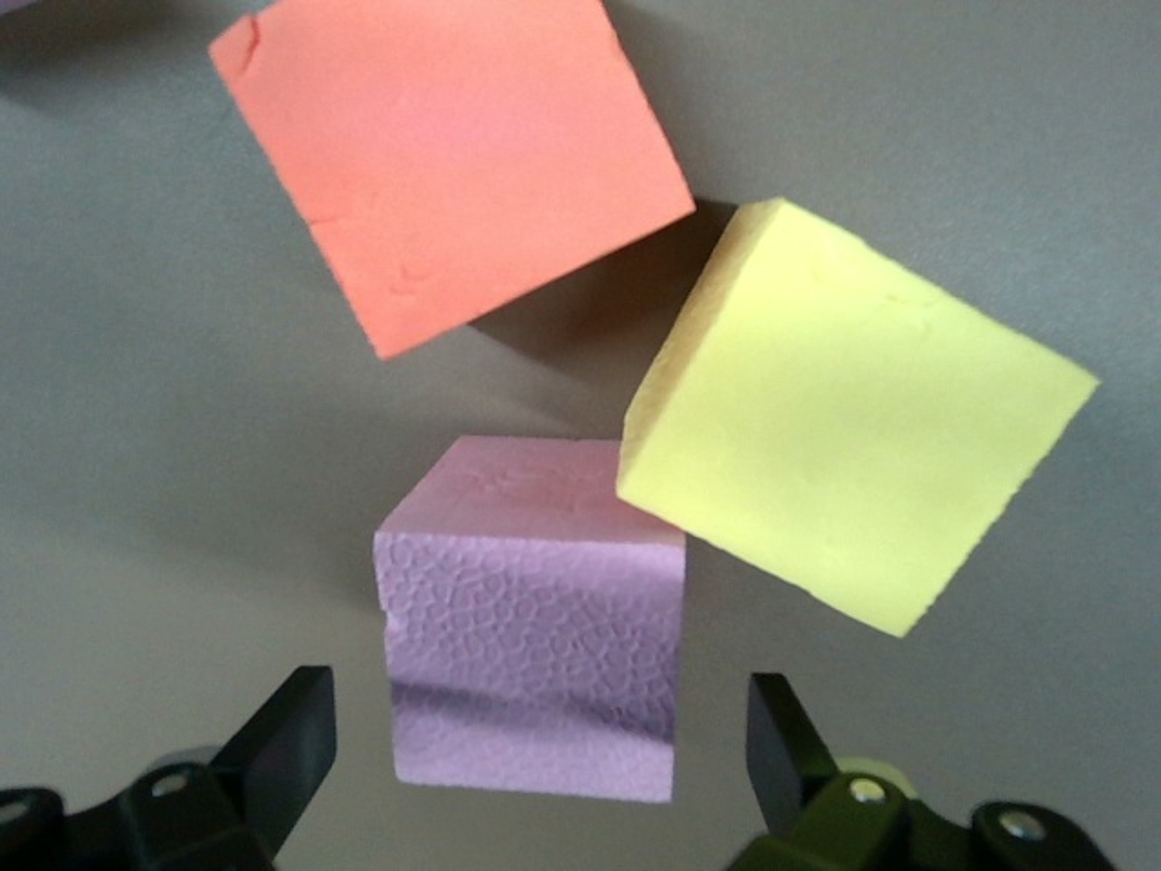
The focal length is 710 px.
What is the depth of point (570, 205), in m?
0.116
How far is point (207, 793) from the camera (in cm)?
10.2
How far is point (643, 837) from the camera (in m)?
0.228
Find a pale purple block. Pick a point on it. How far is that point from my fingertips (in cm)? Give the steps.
Where the fingertips would meet: at (542, 709), depth ≈ 16.4 cm
Pale purple block: at (537, 616), depth ≈ 13.6 cm
Ahead = object depth - fingertip depth = 13.6 - 16.4 = -2.8 cm
Right of the fingertips ≈ 0.1 cm
Down from the fingertips ≈ -2.9 cm
Distance = √(ahead² + right² + down²) = √((-2.8)² + 0.1² + (-2.9)²) = 4.0 cm
